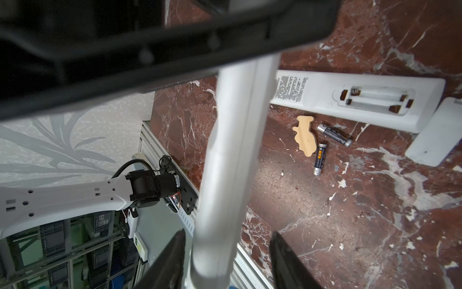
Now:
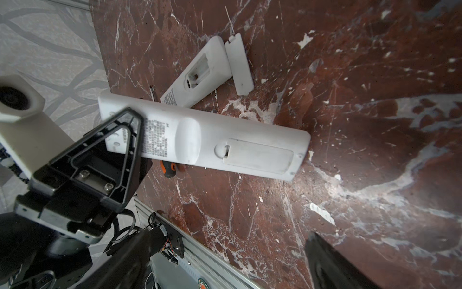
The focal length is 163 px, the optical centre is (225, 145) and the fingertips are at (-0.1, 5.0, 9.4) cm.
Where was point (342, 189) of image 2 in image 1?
out of view
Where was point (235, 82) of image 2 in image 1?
[416, 143]
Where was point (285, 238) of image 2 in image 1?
[345, 288]
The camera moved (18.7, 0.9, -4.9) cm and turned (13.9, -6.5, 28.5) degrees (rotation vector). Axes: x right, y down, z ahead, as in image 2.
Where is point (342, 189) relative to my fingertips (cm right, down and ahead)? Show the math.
Match in image 1: out of view, so can't triangulate
Depth ~ 15.2 cm
Right of the camera ~ 11.0 cm
Down from the camera ~ 3.8 cm
From the fingertips = (right, down, depth) - fingertips = (11.0, 3.8, 15.2) - (-0.1, 5.0, 9.4) = (11.1, -1.2, 5.8) cm
Would closing now pinch that exact spot? no
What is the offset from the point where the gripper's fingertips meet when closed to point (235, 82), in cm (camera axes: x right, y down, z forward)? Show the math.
Match in image 1: (416, 143)
Lens distortion: small
With the camera's turn undone = (416, 143) rotated by (-13.9, 6.5, -28.5) degrees = (437, 78)
Shift in x = 437 - 235 = 202 px
Pixels from centre = 437 - 225 = 212 px
Depth = (focal length * move right - pixels from centre * move ahead) / shift = (163 * 18.7 - 212 * (-4.9)) / 202 = (3048.1 - (-1038.8)) / 202 = 4086.9 / 202 = 20.2 cm
Right of the camera ~ 1.3 cm
Down from the camera ~ -7.3 cm
From the fingertips = (right, down, depth) - fingertips = (1.3, -7.3, 20.2) - (-0.1, 5.0, 9.4) = (1.4, -12.3, 10.8) cm
Would closing now pinch that exact spot? no
